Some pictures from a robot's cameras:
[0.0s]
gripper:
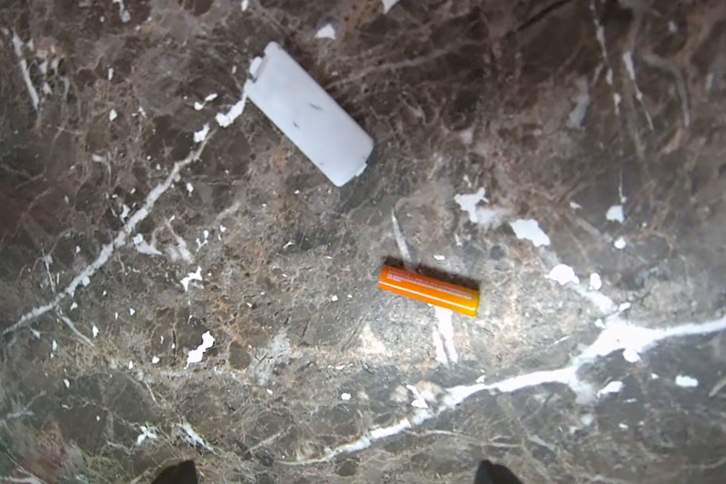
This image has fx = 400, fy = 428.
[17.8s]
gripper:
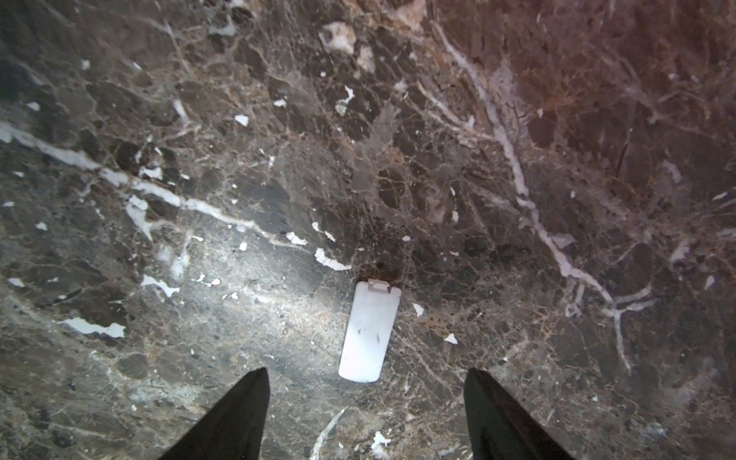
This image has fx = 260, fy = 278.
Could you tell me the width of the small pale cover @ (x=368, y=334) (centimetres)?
2.5
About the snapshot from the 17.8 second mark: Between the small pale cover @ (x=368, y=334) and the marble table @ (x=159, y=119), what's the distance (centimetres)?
14.7
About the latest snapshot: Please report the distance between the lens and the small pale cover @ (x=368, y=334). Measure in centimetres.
14.5
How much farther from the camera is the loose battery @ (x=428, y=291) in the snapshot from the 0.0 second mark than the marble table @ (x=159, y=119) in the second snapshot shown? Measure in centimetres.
4.6
